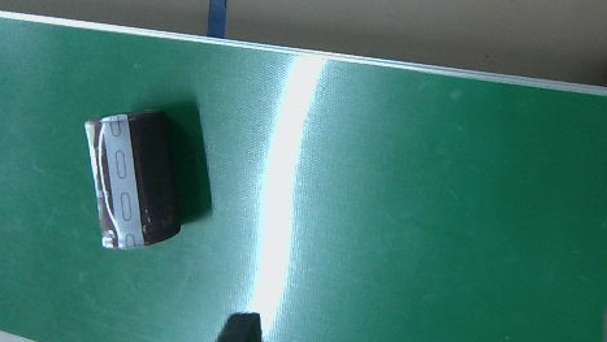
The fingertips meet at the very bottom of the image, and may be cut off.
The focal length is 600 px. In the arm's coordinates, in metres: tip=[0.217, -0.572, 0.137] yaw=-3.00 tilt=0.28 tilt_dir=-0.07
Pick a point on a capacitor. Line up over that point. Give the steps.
Capacitor: pixel (126, 142)
Where the gripper would land: (468, 252)
Offset right in the image ~ -0.132 m
Offset up in the image ~ 0.043 m
Image right, in the arm's axes = (cos(yaw), sin(yaw)) = (cos(-3.00), sin(-3.00)) = (-0.990, -0.141)
Image up, in the arm's axes = (-sin(yaw), cos(yaw)) = (0.141, -0.990)
Move = offset right * image right + offset up * image up = -0.132 * (-0.990, -0.141) + 0.043 * (0.141, -0.990) = (0.137, -0.024) m
New position = tip + move = (0.217, -0.572) + (0.137, -0.024) = (0.354, -0.596) m
Length of the move = sqrt(0.137**2 + (-0.024)**2) = 0.139 m
Lined up before moving (within 0.02 m)? 0.139 >= 0.02, so no
